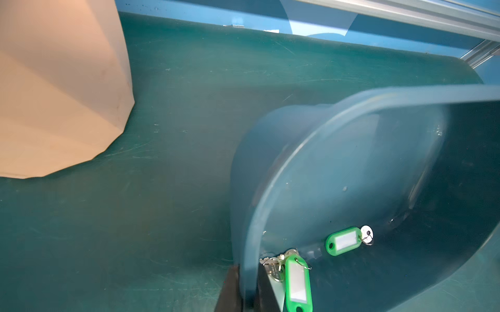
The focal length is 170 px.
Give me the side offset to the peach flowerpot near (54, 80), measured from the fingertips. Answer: 10.8 cm left.
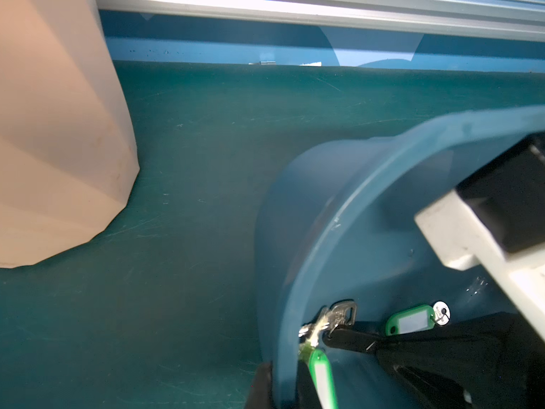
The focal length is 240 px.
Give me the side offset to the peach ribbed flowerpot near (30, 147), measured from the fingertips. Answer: 11.2 cm left.
